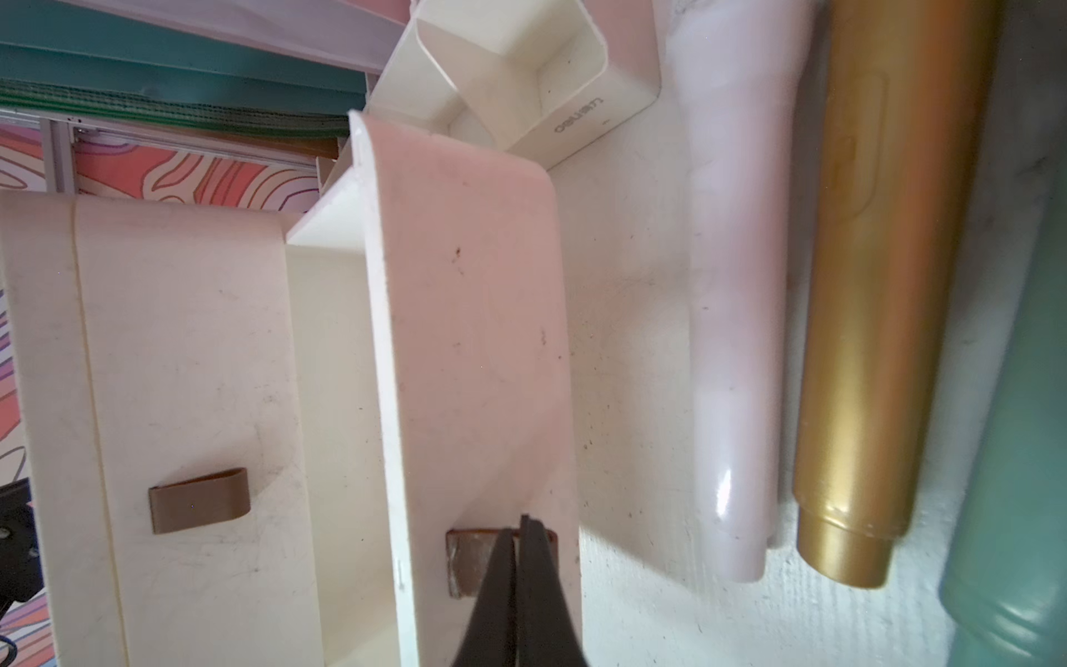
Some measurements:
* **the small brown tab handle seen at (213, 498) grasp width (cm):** 2.2
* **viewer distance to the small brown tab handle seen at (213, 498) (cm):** 18.1
